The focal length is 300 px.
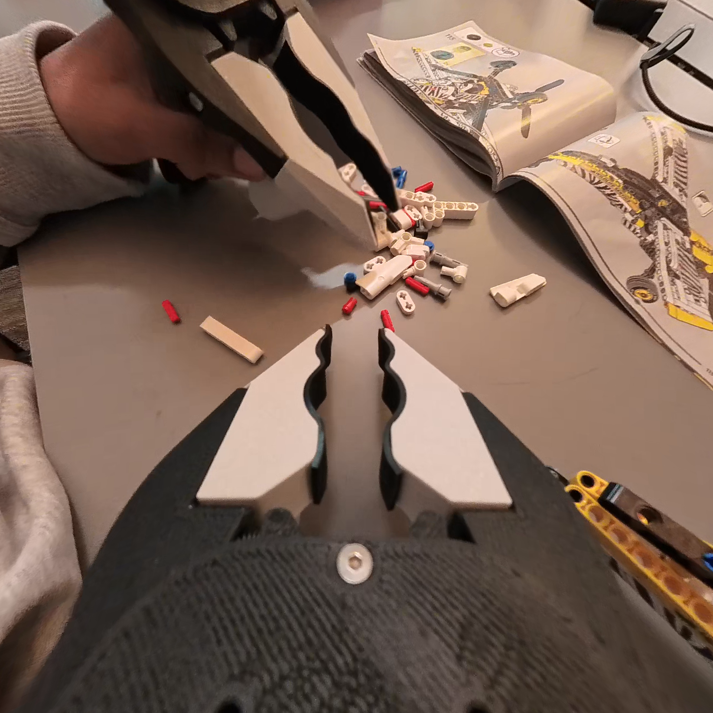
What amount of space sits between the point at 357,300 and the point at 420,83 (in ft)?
0.674

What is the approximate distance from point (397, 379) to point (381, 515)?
79 millimetres

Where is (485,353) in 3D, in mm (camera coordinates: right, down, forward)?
(75, -2, 174)

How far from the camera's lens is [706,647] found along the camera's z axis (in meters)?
0.091

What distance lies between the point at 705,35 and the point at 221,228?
0.535m

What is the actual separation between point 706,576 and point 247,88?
9.03 inches

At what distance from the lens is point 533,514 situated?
2.39 inches

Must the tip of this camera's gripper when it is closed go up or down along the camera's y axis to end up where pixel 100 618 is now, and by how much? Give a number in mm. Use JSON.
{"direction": "down", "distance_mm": 55}

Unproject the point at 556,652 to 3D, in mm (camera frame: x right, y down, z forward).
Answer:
(27, 41, 41)

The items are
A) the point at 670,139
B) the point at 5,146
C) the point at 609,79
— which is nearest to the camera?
the point at 5,146

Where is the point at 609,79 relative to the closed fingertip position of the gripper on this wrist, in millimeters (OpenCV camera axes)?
(237, -245, 127)

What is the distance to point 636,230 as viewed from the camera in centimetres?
19.5

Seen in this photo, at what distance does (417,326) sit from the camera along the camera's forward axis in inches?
7.05

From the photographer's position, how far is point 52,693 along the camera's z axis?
40 millimetres

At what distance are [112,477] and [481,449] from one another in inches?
6.58

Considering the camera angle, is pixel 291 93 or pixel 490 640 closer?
pixel 490 640

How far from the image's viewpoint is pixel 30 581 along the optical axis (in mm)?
112

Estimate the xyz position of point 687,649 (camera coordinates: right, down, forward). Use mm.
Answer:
(139, 123, 125)

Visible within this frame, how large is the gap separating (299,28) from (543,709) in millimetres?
234

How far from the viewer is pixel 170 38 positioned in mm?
106

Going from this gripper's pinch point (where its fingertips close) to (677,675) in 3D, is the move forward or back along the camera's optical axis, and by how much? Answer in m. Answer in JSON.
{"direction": "back", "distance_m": 0.031}

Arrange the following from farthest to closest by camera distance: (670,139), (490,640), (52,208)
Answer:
(670,139), (52,208), (490,640)

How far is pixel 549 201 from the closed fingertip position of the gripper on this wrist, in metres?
0.186

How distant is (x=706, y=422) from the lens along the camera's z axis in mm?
162

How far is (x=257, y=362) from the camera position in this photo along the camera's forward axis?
167 millimetres

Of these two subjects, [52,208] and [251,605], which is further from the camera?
[52,208]

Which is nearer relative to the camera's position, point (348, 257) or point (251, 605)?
point (251, 605)
